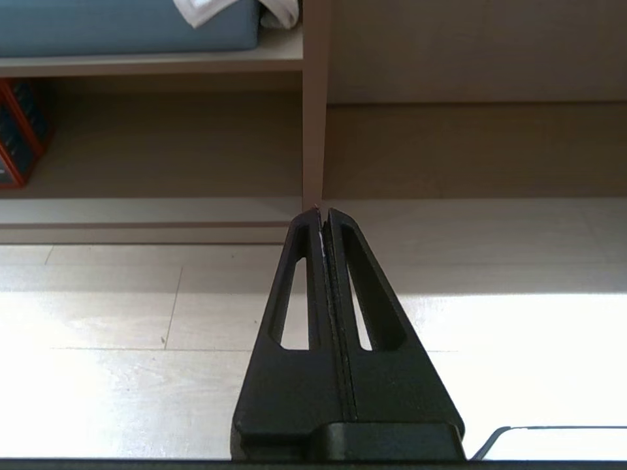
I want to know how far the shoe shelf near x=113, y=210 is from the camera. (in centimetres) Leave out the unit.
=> 89.0
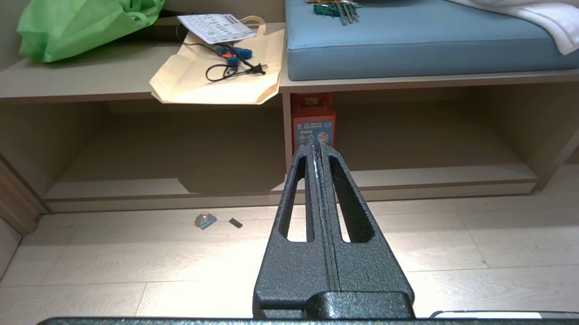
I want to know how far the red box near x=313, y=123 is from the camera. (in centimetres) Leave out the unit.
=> 88.4
